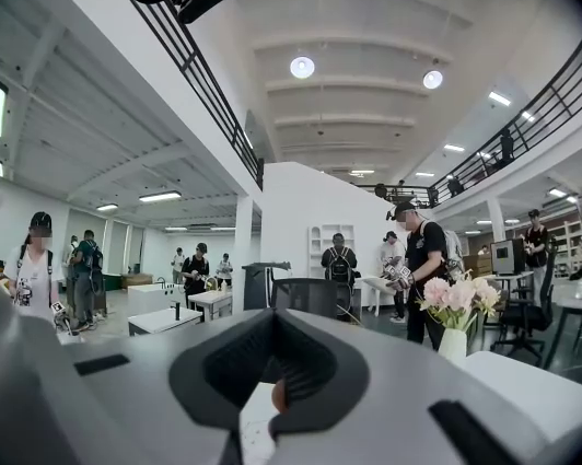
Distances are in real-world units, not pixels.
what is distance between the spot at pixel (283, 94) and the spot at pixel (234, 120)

11.4ft

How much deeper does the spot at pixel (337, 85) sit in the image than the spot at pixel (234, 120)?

5.6ft

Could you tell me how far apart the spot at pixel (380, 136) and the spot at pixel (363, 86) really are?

8.8ft

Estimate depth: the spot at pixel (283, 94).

15.9ft

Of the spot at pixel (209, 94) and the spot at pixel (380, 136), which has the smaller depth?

The spot at pixel (209, 94)

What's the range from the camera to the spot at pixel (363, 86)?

14.5ft

